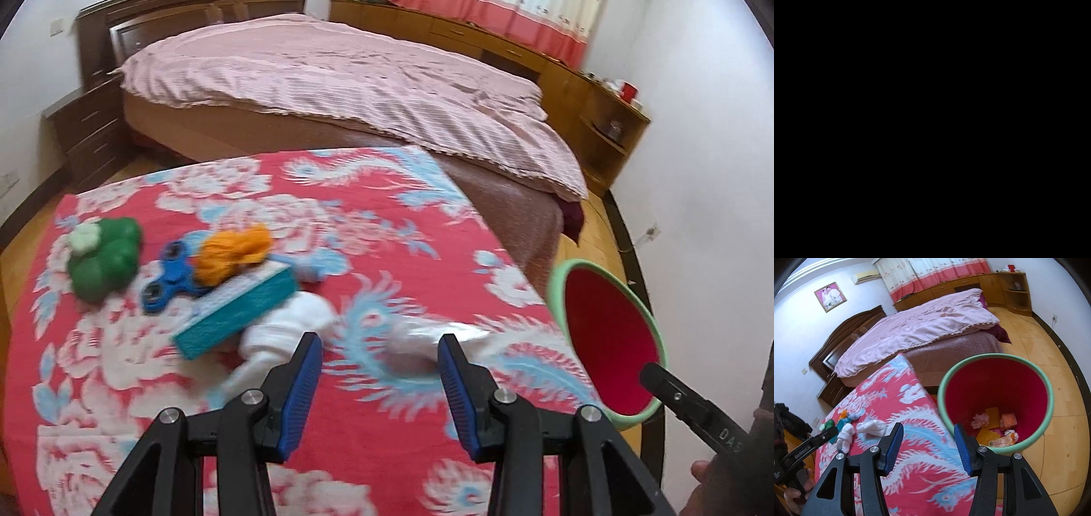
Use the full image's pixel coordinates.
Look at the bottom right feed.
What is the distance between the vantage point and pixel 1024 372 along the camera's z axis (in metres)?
0.231

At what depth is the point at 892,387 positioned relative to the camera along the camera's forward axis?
33.1 centimetres

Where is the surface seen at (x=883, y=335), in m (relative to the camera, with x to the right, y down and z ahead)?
(-0.553, -0.704, 1.281)

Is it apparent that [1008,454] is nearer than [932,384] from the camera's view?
Yes

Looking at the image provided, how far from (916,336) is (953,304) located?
55.7 centimetres

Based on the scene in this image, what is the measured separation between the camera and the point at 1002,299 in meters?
1.535

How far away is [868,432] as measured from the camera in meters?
0.233

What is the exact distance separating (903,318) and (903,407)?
1.696 m

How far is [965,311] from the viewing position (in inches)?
21.55

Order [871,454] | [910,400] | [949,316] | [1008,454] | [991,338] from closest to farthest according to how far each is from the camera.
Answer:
[871,454] < [1008,454] < [910,400] < [991,338] < [949,316]

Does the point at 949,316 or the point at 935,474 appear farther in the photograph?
the point at 949,316

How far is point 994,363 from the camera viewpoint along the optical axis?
0.932 feet

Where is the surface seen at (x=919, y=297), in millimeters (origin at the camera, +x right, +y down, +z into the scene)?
(-261, -2353, 2296)

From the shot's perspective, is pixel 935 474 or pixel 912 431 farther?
pixel 912 431

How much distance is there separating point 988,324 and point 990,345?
109mm

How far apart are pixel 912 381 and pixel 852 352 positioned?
5.275ft

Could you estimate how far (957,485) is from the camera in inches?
4.88

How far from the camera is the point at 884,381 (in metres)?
0.372

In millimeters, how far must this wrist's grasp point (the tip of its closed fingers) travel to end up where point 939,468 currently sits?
72

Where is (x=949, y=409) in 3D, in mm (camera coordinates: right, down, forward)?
(42, 34, 269)

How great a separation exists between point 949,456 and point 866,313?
2893 millimetres

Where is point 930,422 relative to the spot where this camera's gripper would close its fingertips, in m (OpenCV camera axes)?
(0.001, 0.013, 0.077)

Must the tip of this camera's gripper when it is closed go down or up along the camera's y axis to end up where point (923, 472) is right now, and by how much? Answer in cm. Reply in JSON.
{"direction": "down", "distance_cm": 7.9}

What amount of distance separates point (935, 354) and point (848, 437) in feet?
1.876

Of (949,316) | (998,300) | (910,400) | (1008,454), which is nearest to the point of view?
(1008,454)

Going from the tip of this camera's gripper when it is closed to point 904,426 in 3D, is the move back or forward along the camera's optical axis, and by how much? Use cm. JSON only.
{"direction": "forward", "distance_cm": 9.7}

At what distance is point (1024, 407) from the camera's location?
0.286m
